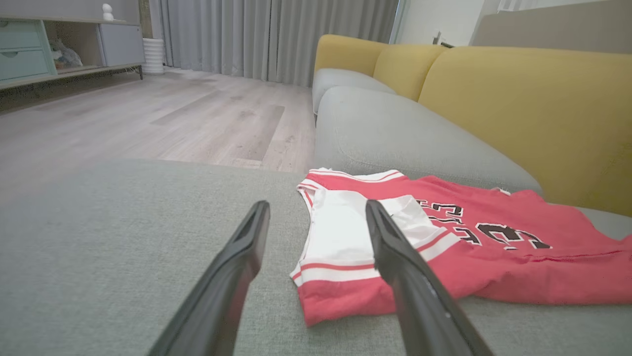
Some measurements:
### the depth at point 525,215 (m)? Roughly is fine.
0.32

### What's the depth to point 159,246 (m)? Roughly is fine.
0.20

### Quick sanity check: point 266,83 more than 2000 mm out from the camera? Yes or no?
yes

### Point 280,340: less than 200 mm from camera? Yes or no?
yes

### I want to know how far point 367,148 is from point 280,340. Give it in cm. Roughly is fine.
49

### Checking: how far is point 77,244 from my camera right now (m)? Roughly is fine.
0.19

